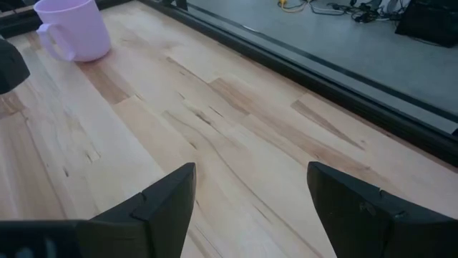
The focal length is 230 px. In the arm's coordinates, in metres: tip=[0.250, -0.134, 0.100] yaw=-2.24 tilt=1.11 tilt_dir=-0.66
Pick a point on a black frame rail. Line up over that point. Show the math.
Black frame rail: at (438, 142)
Where the gripper would land: (244, 247)
Offset right in the picture: about 0.211 m
Offset up in the picture: about 0.097 m
Picture right, in the arm's axes = (cos(yaw), sin(yaw)) = (cos(-2.24), sin(-2.24)) = (-0.620, -0.784)
Picture up, in the arm's axes = (-sin(yaw), cos(yaw)) = (0.784, -0.620)
Move = offset right * picture right + offset up * picture up = 0.211 * (-0.620, -0.784) + 0.097 * (0.784, -0.620) = (-0.055, -0.226) m
New position = tip + move = (0.250, -0.134) + (-0.055, -0.226) = (0.195, -0.360) m
Length of the move = sqrt((-0.055)^2 + (-0.226)^2) = 0.233 m
Lined up to begin with (within 0.02 m)? 0.233 >= 0.02, so no
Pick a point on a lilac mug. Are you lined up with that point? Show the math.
Lilac mug: at (70, 17)
Where the gripper would land: (244, 247)
Offset right in the picture: about -0.253 m
Offset up in the picture: about 0.299 m
Picture right, in the arm's axes = (cos(yaw), sin(yaw)) = (cos(-2.24), sin(-2.24)) = (-0.620, -0.784)
Picture up, in the arm's axes = (-sin(yaw), cos(yaw)) = (0.784, -0.620)
Move = offset right * picture right + offset up * picture up = -0.253 * (-0.620, -0.784) + 0.299 * (0.784, -0.620) = (0.391, 0.013) m
New position = tip + move = (0.250, -0.134) + (0.391, 0.013) = (0.641, -0.121) m
Length of the move = sqrt(0.391^2 + 0.013^2) = 0.391 m
Lined up (within 0.02 m)? 0.391 >= 0.02, so no
